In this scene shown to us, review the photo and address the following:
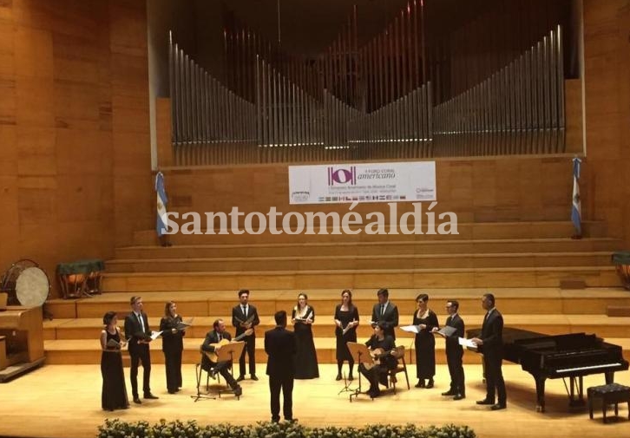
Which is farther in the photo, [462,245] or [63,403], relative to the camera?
[462,245]

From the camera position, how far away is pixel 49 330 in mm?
11565

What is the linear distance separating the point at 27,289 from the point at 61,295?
1247 millimetres

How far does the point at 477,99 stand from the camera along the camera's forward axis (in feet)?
44.8

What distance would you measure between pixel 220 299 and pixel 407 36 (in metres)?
5.77

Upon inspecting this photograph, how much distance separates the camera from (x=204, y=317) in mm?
11797

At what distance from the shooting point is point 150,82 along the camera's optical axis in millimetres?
14191

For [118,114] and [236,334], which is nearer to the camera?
[236,334]

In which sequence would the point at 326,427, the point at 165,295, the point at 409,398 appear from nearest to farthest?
the point at 326,427, the point at 409,398, the point at 165,295

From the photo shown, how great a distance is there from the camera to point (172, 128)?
14319 mm

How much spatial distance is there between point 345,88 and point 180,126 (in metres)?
2.99

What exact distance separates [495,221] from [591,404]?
5.97m

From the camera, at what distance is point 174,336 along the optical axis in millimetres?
9414

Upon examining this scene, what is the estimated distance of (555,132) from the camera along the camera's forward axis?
1343 cm

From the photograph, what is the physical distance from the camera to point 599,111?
515 inches

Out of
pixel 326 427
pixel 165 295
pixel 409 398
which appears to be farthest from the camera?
pixel 165 295

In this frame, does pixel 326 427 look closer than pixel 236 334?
Yes

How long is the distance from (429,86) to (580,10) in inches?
107

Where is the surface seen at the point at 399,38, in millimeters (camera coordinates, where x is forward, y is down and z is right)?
(14224, -3182, 1492)

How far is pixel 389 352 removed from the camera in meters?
9.01

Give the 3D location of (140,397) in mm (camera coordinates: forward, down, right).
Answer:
(9295, 2062, -2017)

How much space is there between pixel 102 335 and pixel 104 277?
14.6ft

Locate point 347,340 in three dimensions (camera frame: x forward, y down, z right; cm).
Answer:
(984, 148, 40)
